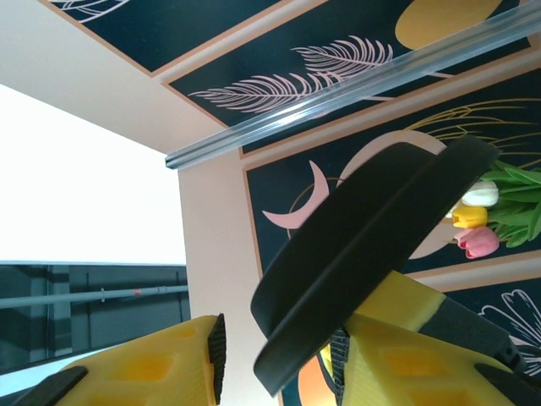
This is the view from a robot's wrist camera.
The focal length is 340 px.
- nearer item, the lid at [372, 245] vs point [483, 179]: the lid at [372, 245]
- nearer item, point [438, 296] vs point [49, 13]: point [438, 296]
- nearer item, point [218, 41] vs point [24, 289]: point [218, 41]
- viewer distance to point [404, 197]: 64 mm
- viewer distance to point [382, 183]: 75 mm
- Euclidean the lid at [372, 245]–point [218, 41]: 572 mm
